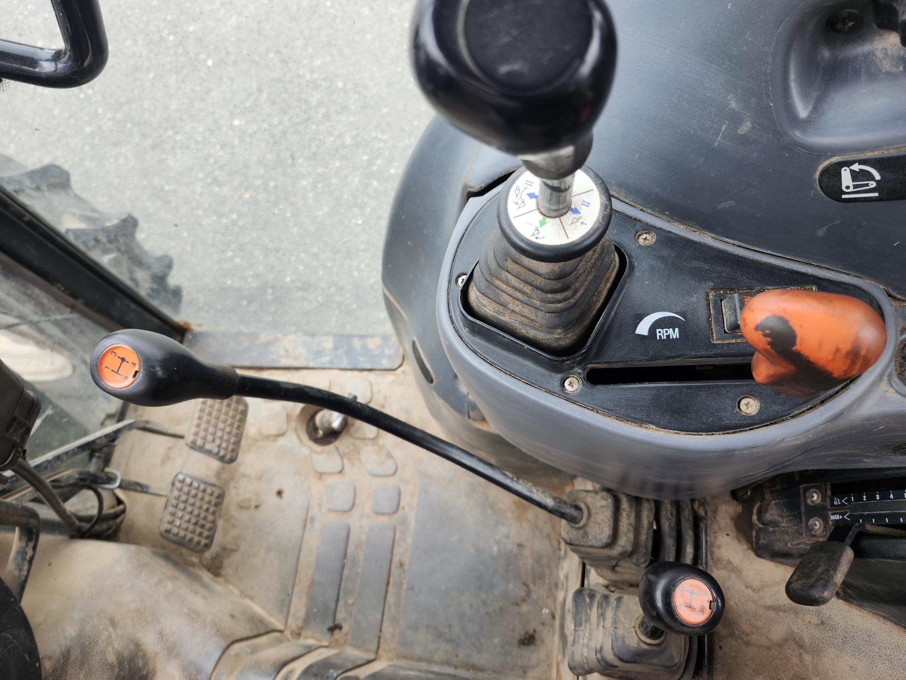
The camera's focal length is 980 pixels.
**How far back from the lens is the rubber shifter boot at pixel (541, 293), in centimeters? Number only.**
51.5

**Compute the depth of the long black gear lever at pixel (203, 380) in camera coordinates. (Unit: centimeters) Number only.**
64.8

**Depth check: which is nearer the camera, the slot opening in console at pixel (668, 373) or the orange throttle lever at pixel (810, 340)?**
orange throttle lever

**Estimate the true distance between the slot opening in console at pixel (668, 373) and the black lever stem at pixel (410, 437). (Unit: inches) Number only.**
9.0

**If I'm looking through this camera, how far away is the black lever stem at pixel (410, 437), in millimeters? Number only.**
711

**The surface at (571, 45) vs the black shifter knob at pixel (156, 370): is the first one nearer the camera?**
yes

